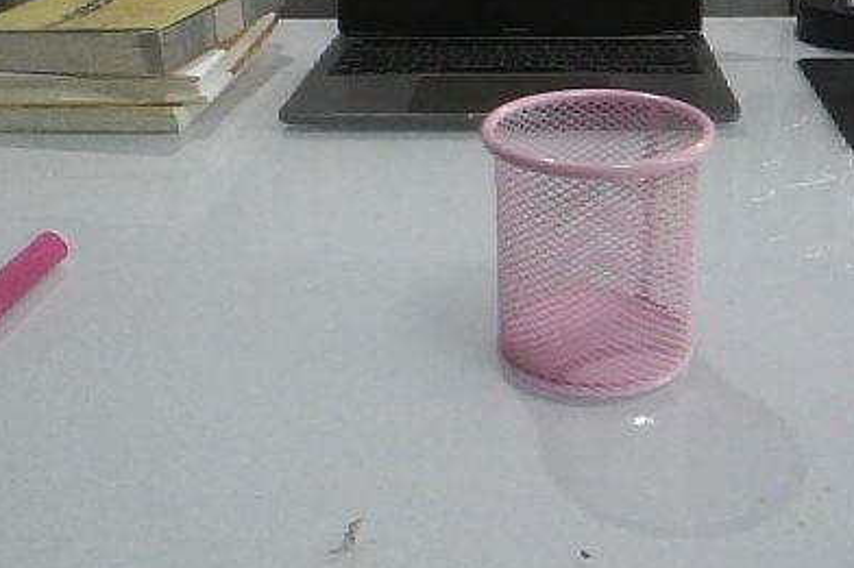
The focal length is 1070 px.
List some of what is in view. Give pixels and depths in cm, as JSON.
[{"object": "pink highlighter pen", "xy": [46, 253], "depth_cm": 50.4}, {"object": "middle cream book", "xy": [201, 77], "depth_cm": 70.4}, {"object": "pink mesh pen holder", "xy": [598, 190], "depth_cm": 38.1}]
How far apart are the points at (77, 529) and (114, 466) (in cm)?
3.4
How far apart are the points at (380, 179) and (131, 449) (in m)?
0.259
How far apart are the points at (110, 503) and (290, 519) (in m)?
0.063
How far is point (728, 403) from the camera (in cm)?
41.2
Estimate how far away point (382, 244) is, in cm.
54.0
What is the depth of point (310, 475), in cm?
37.2
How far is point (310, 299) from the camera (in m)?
0.487
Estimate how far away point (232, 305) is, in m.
0.482
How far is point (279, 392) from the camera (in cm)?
41.9
